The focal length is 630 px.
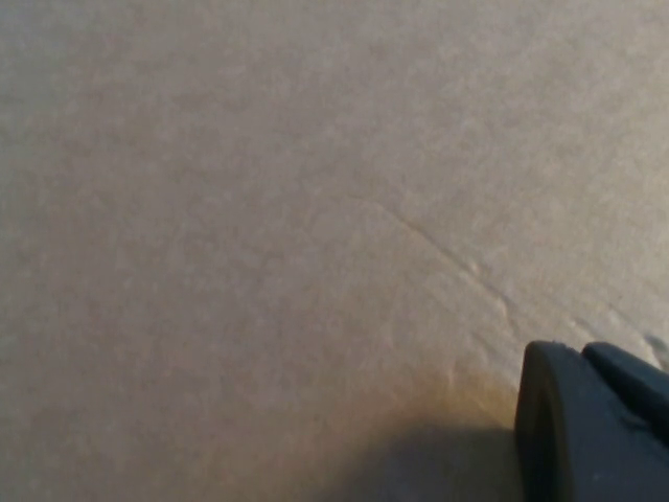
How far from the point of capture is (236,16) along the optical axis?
0.237 m

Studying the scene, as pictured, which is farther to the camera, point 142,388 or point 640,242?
point 640,242

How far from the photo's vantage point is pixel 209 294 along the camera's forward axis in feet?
0.555

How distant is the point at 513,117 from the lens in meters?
0.241

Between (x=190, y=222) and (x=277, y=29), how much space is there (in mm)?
95

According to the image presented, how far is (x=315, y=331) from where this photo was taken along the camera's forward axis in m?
0.167

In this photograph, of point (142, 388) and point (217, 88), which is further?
point (217, 88)

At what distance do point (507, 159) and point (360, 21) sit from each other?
0.080 meters

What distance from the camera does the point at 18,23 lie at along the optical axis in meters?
0.221

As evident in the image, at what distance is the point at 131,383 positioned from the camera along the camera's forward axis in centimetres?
15.3

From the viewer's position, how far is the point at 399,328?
0.567ft

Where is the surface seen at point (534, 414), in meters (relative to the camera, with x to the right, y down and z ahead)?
(0.035, 0.026, 0.108)

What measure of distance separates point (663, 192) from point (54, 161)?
206 millimetres

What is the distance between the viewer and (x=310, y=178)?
201 mm

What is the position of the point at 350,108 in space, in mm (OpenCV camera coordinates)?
(8, -54, 225)

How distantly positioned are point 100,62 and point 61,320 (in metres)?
0.097

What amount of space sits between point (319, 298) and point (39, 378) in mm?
72

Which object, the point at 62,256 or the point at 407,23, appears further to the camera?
the point at 407,23

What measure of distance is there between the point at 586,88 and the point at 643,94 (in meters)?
0.026

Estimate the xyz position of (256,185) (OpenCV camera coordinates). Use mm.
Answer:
(-22, -23, 195)

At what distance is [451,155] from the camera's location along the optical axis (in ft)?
0.731
